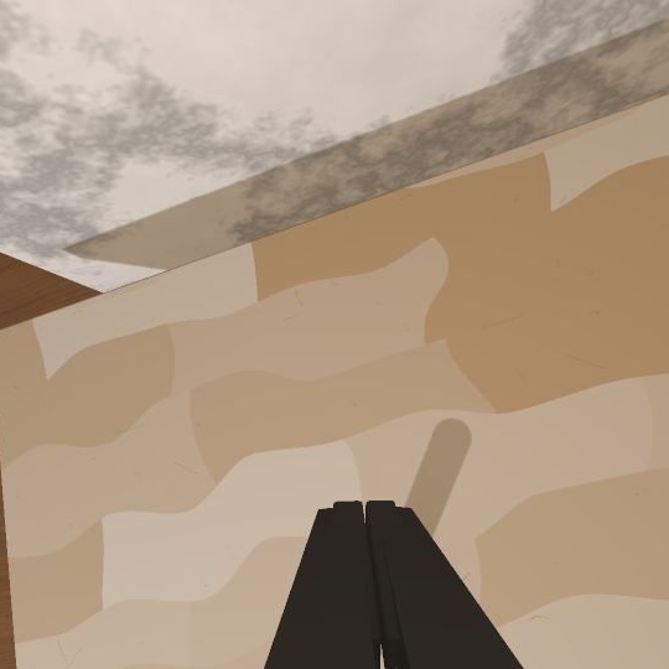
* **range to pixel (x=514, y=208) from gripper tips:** 30 cm
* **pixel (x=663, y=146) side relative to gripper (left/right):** Right
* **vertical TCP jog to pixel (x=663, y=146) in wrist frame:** Up by 8 cm
